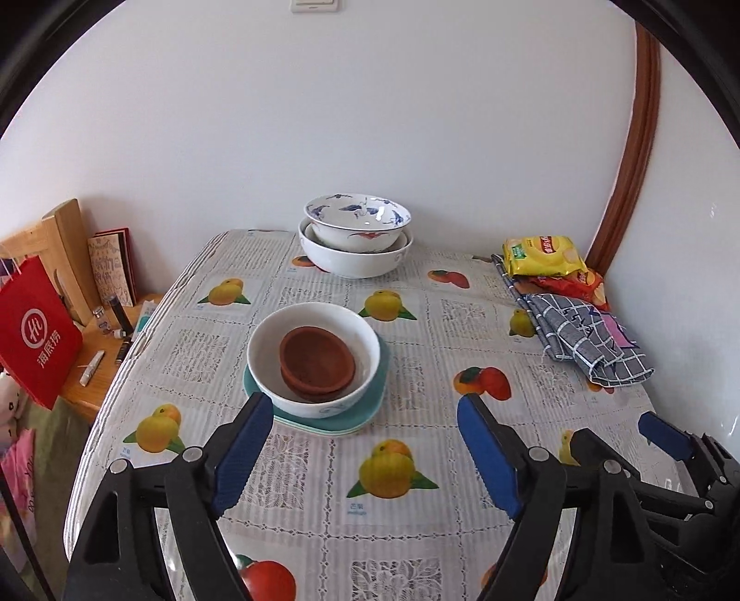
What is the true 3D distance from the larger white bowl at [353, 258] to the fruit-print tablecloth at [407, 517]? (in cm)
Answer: roughly 33cm
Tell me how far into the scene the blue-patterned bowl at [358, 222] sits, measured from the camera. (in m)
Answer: roughly 0.53m
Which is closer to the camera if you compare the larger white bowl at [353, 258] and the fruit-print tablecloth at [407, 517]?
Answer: the fruit-print tablecloth
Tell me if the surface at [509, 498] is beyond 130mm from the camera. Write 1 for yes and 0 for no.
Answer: 0
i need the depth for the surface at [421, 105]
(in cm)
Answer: roughly 42cm
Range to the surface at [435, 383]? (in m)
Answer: roughly 0.33m
